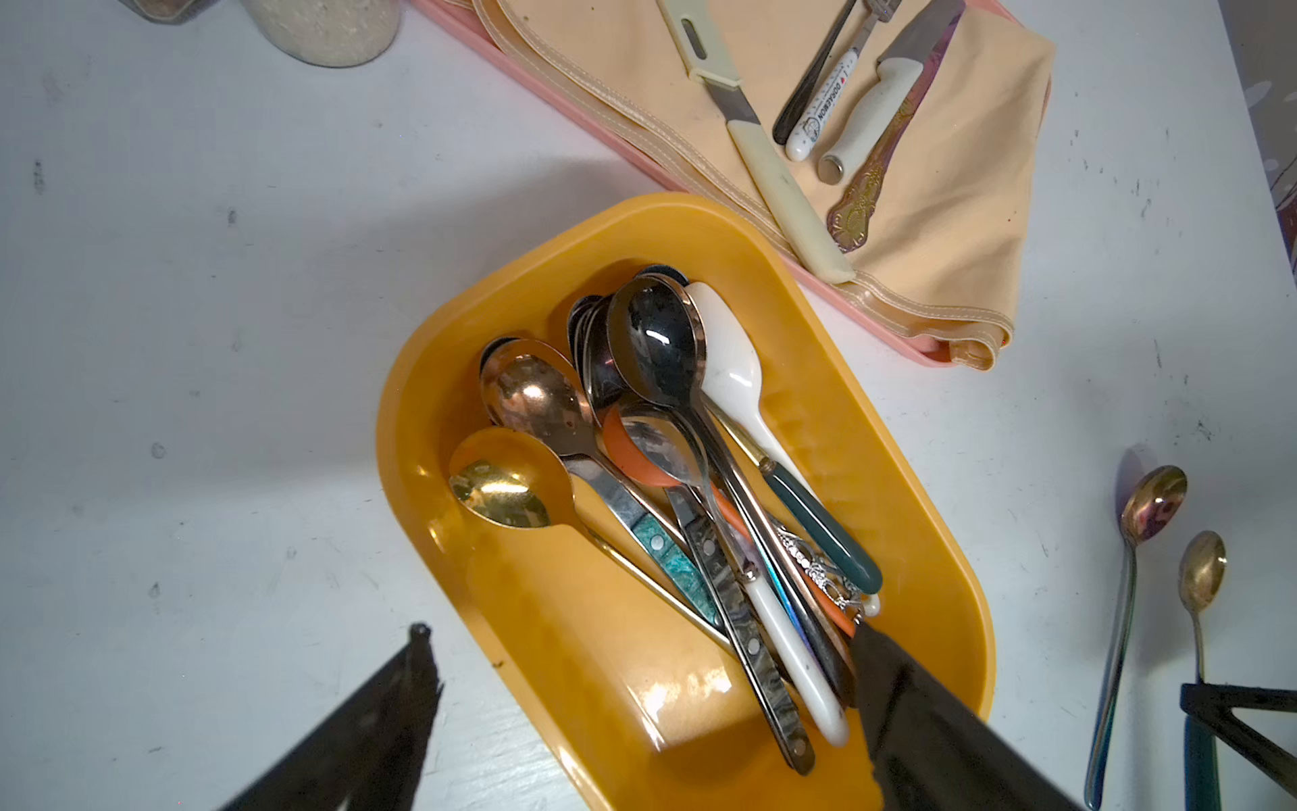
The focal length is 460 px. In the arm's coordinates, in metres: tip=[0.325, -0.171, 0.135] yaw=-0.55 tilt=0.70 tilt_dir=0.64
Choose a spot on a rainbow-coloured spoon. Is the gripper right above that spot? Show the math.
Rainbow-coloured spoon: pixel (1154, 503)
Going straight down, the gripper lands at: (567, 560)
Error right in the image ≈ 0.396 m
Error up in the image ≈ 0.018 m
Image right, in the arm's axes = (cos(yaw), sin(yaw)) = (cos(-0.55), sin(-0.55)) = (0.853, -0.523)
Image up, in the arm's axes = (-sin(yaw), cos(yaw)) = (0.523, 0.853)
Move = error right × image right + error up × image up = 0.396 × (0.853, -0.523) + 0.018 × (0.523, 0.853) = (0.347, -0.192) m
Target = tip + move = (0.325, -0.171) + (0.347, -0.192) = (0.672, -0.363) m
Distance to move = √(0.347² + (-0.192)²) = 0.397 m
Lined up (within 0.02 m)? 0.397 ≥ 0.02, so no
